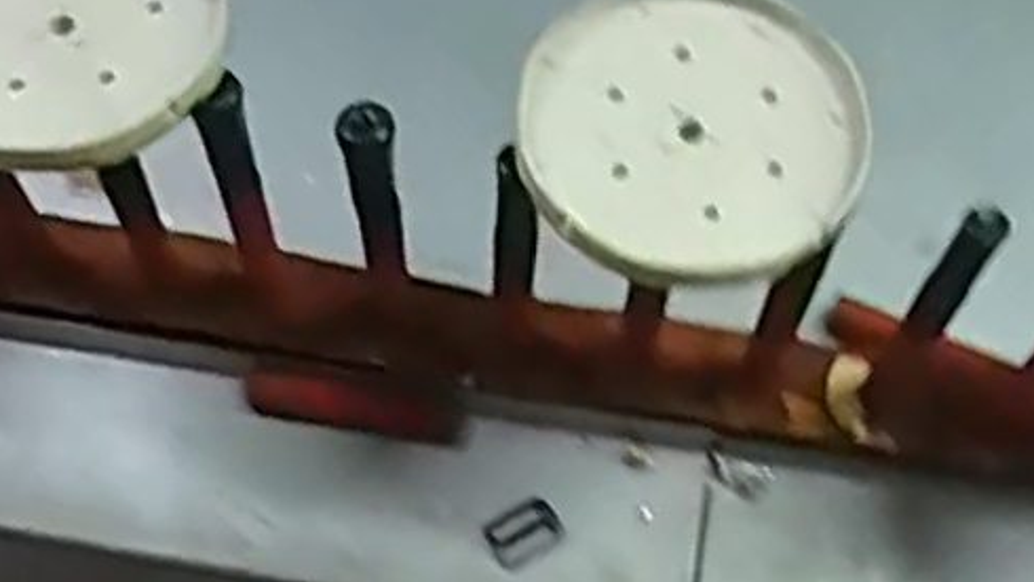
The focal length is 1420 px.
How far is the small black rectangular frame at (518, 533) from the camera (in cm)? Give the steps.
Opposite edges: (490, 553), (557, 513)
True span ~ 3.3 cm
Span in the image = sqrt((557 - 490)**2 + (553 - 513)**2) = 78 px
Distance = focal length * true span / span in the image = 1420 * 3.3 / 78 = 60.1 cm
